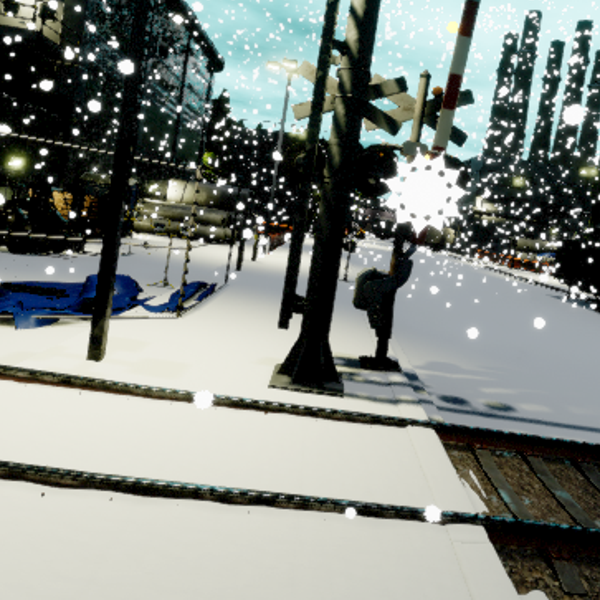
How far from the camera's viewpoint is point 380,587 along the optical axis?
12.6 feet

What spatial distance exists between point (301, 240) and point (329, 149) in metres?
1.39

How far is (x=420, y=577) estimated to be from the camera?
3970mm

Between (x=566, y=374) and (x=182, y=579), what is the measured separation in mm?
10679

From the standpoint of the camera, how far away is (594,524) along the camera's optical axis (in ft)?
17.2

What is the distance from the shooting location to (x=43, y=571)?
3.66 metres

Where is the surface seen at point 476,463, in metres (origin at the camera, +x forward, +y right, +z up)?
(6.39, 2.14, -1.92)

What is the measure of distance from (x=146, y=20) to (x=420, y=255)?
2162 inches

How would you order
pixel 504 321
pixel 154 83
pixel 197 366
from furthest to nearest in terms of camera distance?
pixel 154 83, pixel 504 321, pixel 197 366

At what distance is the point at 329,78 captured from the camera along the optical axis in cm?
789

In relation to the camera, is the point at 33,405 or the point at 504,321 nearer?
the point at 33,405

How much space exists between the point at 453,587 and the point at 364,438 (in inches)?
95.2

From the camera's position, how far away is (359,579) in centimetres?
388

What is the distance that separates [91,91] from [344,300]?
17577mm

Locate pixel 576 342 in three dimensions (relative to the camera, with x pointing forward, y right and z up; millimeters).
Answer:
(16243, 8783, -1327)

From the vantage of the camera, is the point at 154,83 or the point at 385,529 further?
the point at 154,83

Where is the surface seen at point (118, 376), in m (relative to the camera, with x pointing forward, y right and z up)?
(7.29, -2.32, -0.94)

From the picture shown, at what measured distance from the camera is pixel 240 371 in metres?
8.14

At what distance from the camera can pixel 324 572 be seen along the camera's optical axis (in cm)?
392

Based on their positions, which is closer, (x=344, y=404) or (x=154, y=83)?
(x=344, y=404)

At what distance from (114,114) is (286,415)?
1042 inches

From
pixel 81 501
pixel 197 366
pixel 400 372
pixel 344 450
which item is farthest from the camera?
pixel 400 372

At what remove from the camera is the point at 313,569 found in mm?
3941
